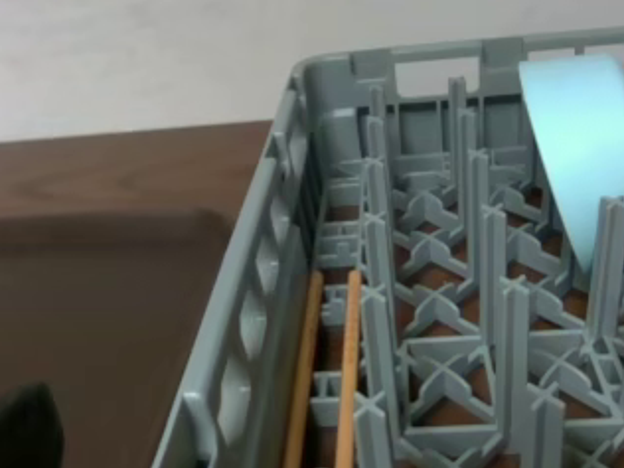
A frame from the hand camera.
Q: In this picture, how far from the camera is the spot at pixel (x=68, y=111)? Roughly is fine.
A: I'd say 64 cm.
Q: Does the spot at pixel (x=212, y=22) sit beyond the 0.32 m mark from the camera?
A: Yes
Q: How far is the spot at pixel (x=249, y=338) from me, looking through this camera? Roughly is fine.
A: The spot at pixel (x=249, y=338) sits about 26 cm away.
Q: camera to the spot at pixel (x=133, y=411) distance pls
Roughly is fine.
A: The spot at pixel (x=133, y=411) sits about 33 cm away.
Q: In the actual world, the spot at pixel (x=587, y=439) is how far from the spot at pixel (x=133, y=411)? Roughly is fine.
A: Best guess: 22 cm.
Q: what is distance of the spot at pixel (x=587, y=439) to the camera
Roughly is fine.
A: Roughly 27 cm.
